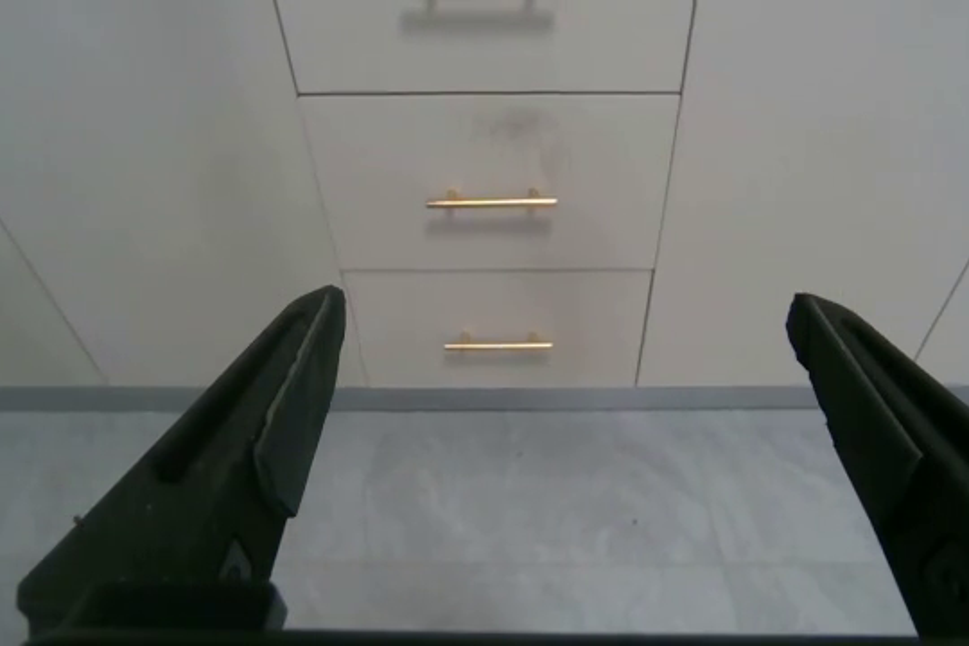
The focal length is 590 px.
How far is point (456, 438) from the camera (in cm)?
91.8
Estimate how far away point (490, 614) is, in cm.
73.2
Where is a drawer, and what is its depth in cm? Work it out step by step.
Location: (401, 146)
Endpoints: (320, 182), (664, 182)
Apparent span = 664 - 320 = 344 px
Physical span ≈ 38.9 cm
Depth = focal length * physical span / apparent span = 590 * 38.9 / 344 = 66.7 cm
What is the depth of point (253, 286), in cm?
76.4
